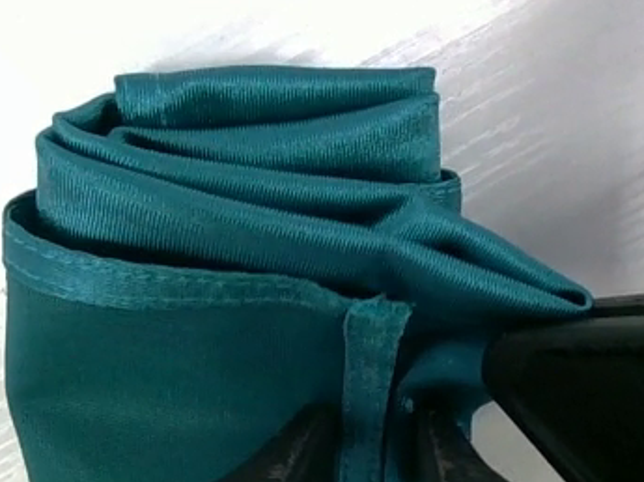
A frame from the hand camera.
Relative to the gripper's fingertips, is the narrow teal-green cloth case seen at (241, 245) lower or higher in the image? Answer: In the image, the narrow teal-green cloth case seen at (241, 245) appears higher than the gripper's fingertips.
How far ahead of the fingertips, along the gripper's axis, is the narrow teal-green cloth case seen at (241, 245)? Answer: Something like 6 mm.
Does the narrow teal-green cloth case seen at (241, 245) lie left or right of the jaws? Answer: Left, judging by the image.
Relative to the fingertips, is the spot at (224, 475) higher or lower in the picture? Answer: The spot at (224, 475) is lower in the picture.
